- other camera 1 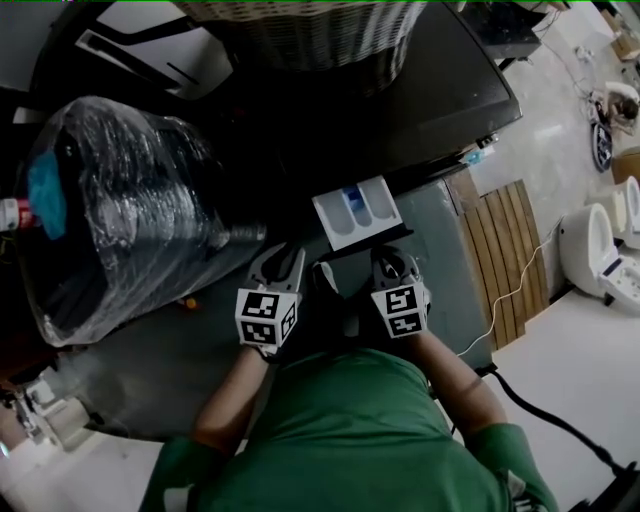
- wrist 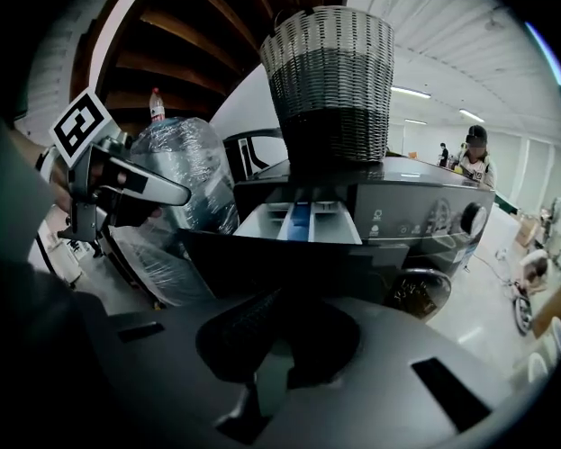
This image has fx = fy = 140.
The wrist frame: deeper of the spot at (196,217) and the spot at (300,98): spot at (196,217)
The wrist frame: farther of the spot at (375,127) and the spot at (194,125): spot at (194,125)
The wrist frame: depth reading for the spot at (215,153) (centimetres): 53.4
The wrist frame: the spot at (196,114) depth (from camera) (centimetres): 109.6
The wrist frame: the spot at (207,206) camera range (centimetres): 49.7
